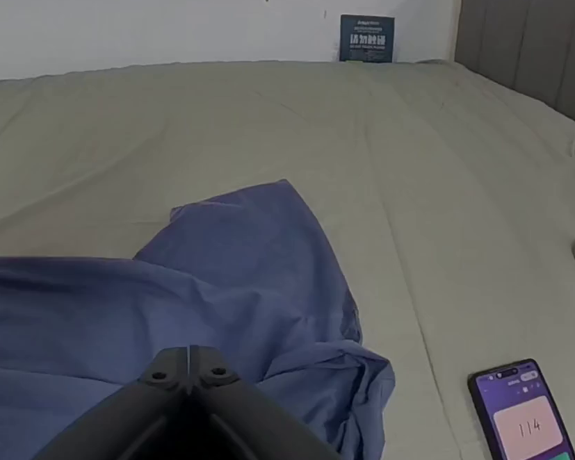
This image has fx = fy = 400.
(1) If I'm looking through this camera, how far away is the spot at (x=381, y=108)? [millimetres]
Solution: approximately 733 millimeters
(2) So how much further back is the spot at (x=86, y=74) than the spot at (x=422, y=217), then? [millimetres]
Solution: approximately 430 millimeters
(3) Please estimate how far the spot at (x=383, y=290) lies from the spot at (x=422, y=217). [millimetres]
Solution: approximately 135 millimeters
